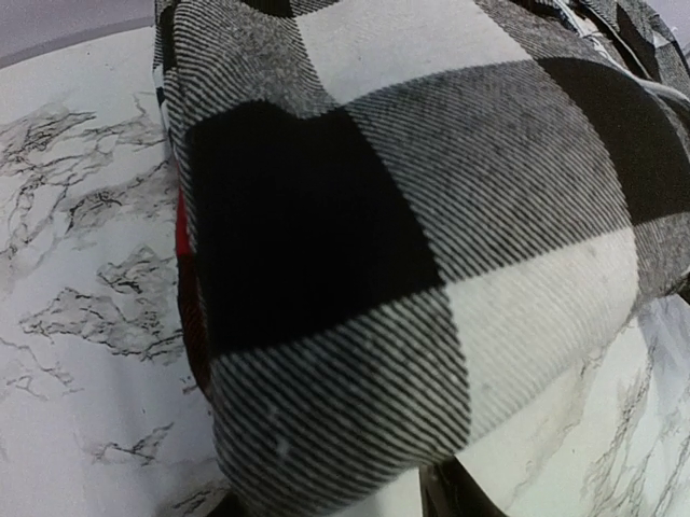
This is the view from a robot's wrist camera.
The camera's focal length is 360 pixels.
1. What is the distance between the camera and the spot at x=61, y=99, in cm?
13.1 cm
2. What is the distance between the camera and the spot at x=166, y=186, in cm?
13.5 cm
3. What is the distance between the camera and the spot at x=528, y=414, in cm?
14.9 cm
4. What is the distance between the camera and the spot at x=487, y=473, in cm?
13.5 cm
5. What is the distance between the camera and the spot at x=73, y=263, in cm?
11.4 cm
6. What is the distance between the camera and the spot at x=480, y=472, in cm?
13.4 cm
